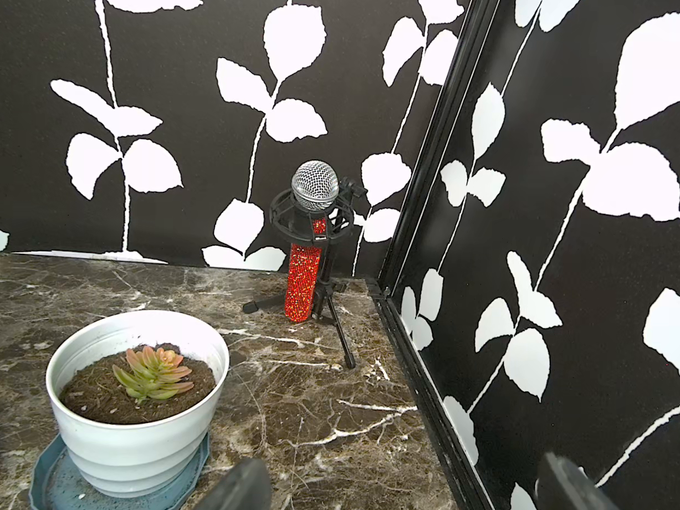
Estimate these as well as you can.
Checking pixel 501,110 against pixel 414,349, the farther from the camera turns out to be pixel 414,349.
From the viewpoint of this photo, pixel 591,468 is thirty-five centimetres away.
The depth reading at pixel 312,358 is fifty-six centimetres.
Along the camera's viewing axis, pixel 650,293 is thirty-one centimetres out.
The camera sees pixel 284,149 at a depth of sixty-three centimetres.
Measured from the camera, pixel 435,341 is sixty-four centimetres away.
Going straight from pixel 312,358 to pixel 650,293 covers forty-three centimetres.
